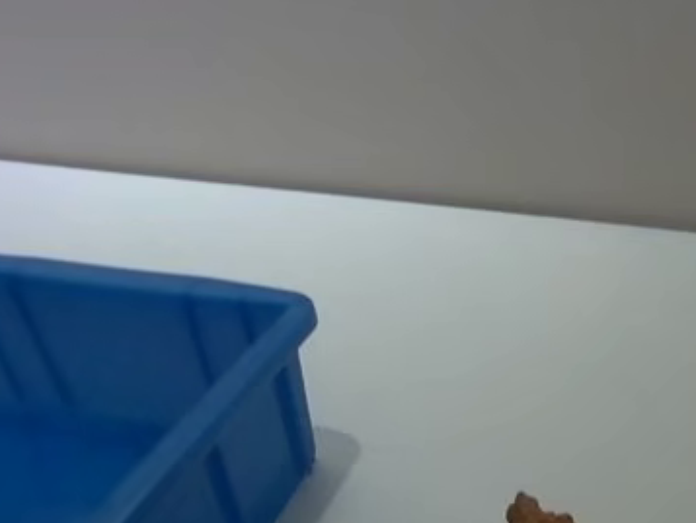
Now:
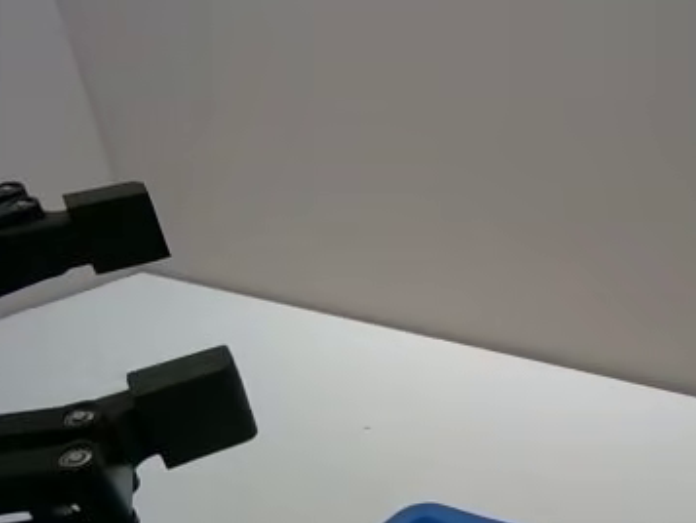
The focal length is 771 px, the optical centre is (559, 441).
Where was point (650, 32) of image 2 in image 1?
out of view
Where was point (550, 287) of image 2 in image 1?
[106, 85]
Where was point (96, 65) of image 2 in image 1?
out of view
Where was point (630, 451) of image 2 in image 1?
[207, 236]
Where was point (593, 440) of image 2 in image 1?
[169, 231]
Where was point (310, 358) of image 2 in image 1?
out of view
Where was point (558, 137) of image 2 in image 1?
out of view
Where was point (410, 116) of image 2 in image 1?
out of view
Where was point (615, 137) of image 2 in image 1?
out of view
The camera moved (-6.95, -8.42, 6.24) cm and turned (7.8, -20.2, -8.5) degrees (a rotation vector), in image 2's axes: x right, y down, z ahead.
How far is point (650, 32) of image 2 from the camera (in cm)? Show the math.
In image 1: out of view, so can't triangulate
Depth ≈ 45.1 cm
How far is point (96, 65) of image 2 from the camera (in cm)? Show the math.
In image 1: out of view, so can't triangulate
Depth ≈ 72.6 cm
